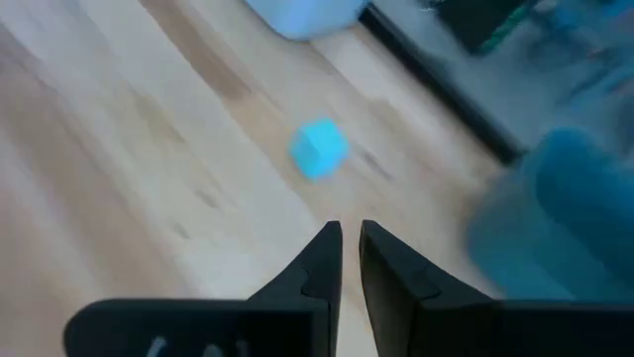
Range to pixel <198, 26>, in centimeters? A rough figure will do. Approx. 29 cm
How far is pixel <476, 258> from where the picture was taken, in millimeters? Approx. 250 mm
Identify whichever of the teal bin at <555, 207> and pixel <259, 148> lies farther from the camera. The teal bin at <555, 207>
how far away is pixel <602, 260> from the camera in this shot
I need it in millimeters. Approx. 303 mm
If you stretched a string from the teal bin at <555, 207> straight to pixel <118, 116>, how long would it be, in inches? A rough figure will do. Approx. 15 in
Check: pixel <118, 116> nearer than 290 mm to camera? Yep
